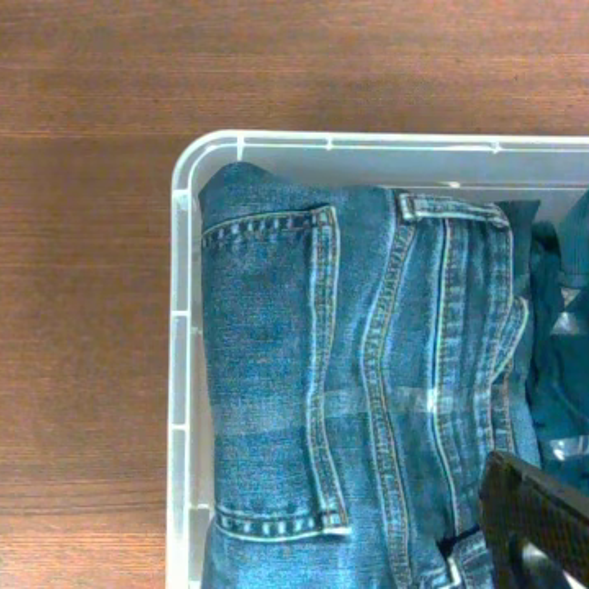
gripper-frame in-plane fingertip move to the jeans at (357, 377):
2.6 inches to the right; 3.2 inches down
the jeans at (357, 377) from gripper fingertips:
7.3 inches
